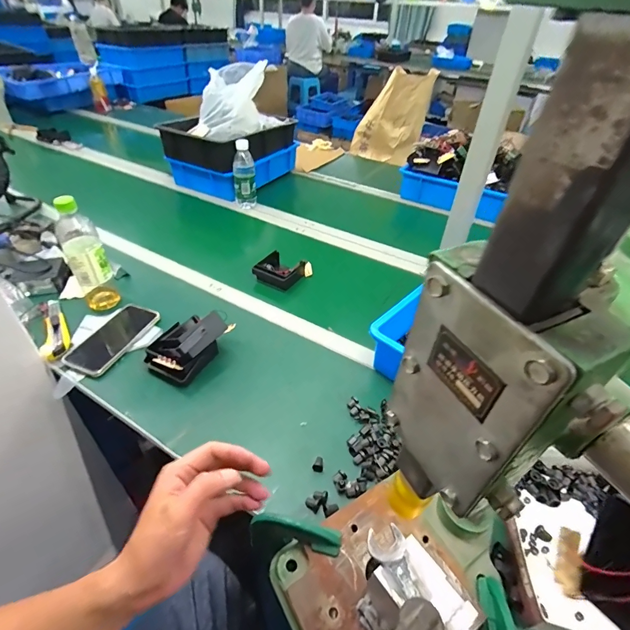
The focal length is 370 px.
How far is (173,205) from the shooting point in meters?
1.275

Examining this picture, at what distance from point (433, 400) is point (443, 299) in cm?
6.1

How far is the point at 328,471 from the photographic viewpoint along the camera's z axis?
50.7 cm

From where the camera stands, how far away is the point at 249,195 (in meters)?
1.081

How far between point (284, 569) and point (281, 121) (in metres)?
1.248

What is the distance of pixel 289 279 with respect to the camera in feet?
2.793

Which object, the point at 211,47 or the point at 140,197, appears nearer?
the point at 140,197

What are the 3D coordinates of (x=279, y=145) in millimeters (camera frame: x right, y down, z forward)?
(-123, -586, 1270)

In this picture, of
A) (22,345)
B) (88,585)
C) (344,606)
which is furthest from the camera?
(22,345)

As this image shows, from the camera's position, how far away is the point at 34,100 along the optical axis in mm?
1729

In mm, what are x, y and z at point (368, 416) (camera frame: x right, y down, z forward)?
(82, 155, 565)

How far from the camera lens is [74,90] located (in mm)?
1782

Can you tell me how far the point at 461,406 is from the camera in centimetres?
18.0

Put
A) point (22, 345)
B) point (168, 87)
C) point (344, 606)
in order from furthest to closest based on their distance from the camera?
point (168, 87) → point (22, 345) → point (344, 606)

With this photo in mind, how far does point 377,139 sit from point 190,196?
0.932 meters

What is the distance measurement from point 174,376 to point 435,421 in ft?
1.603

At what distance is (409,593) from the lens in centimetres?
30.4

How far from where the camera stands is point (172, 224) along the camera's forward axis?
1.354m

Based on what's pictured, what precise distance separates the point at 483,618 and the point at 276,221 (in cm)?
95.2

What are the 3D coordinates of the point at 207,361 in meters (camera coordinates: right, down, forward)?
(-0.188, 0.081, 0.644)

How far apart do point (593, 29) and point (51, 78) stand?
7.463 feet

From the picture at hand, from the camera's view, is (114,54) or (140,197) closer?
(140,197)

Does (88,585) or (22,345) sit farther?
(22,345)
